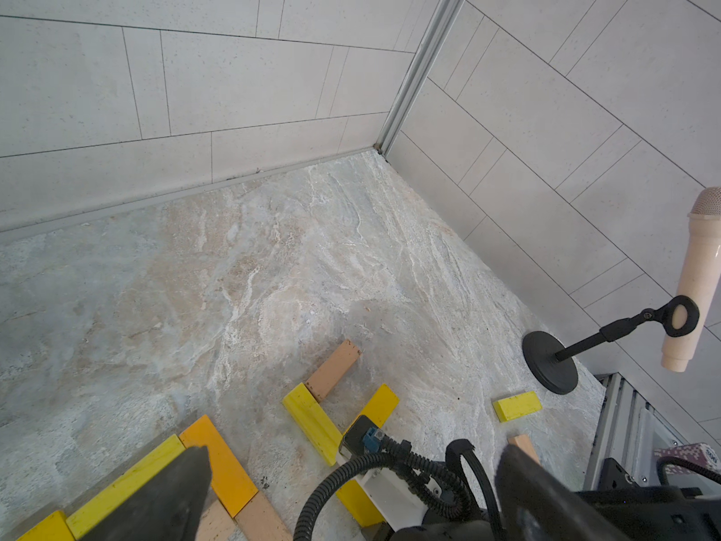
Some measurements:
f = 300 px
camera to pixel (x=623, y=498) distance pls
Answer in a sentence.

It's roughly 15 centimetres from the lens.

camera to pixel (x=69, y=372) distance pls
Answer in a sentence.

It's roughly 29 centimetres from the lens.

camera to pixel (x=18, y=142) distance pls
Answer in a sentence.

It's roughly 31 centimetres from the lens.

camera to pixel (x=471, y=226) distance pls
Answer in a sentence.

It's roughly 76 centimetres from the lens.

camera to pixel (x=396, y=344) distance pls
Answer in a sentence.

It's roughly 46 centimetres from the lens.

camera to pixel (x=310, y=330) distance pls
Answer in a sentence.

It's roughly 42 centimetres from the lens.

